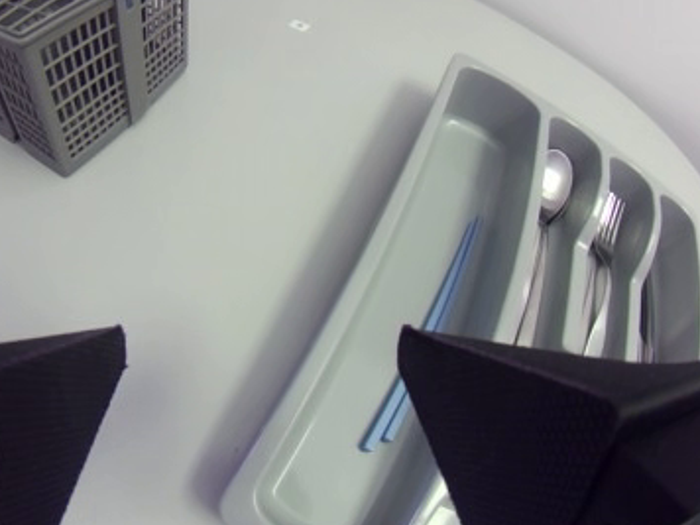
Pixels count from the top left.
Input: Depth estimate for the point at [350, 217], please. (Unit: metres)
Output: About 0.297 meters
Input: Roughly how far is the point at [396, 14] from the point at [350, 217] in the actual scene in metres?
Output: About 0.291 meters
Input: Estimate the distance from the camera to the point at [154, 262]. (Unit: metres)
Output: About 0.245 meters
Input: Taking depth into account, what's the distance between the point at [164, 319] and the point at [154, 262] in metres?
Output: About 0.037 meters
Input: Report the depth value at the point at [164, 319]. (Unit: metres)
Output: About 0.232 meters
